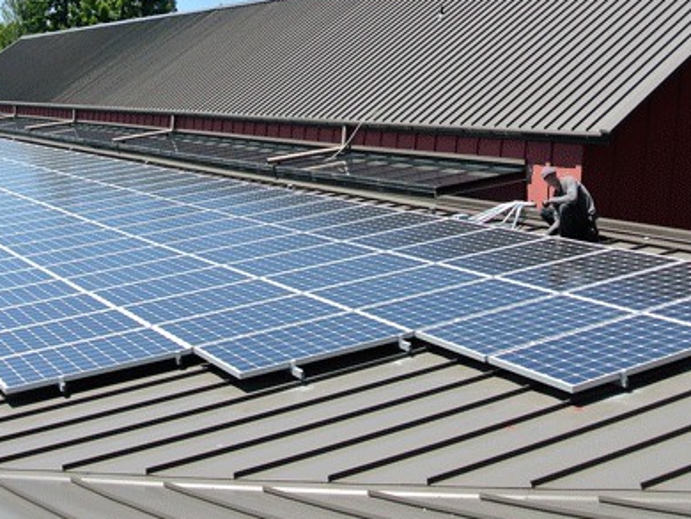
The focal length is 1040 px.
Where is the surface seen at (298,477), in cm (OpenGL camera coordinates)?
(-35, -162, -779)

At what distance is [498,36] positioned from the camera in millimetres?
24984

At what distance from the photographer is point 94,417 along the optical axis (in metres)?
9.32

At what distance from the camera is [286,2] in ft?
124

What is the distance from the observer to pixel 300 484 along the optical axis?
7.66 metres

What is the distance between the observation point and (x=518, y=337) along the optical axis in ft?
31.4

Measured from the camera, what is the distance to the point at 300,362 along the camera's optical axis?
31.4ft

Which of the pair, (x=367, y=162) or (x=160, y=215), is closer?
(x=160, y=215)

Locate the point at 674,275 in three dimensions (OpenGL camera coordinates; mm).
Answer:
(3735, -183, -11649)

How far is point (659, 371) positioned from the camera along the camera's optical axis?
905 cm

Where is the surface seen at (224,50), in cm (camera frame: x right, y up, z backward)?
(-435, 751, -3726)

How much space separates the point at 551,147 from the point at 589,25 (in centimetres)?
434

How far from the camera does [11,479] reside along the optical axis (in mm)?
8220

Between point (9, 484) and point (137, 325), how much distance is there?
3.02 metres

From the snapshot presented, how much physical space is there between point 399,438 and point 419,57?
19.4 meters

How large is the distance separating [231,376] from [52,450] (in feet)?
5.78

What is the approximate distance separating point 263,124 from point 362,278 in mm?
18313

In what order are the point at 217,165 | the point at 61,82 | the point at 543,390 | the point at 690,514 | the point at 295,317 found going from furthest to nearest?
the point at 61,82 → the point at 217,165 → the point at 295,317 → the point at 543,390 → the point at 690,514

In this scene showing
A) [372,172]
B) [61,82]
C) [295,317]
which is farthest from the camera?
[61,82]

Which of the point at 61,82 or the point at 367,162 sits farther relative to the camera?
the point at 61,82

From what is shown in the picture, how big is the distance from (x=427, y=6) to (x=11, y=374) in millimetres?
21802

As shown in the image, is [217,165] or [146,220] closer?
[146,220]

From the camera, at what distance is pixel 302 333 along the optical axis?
33.3ft
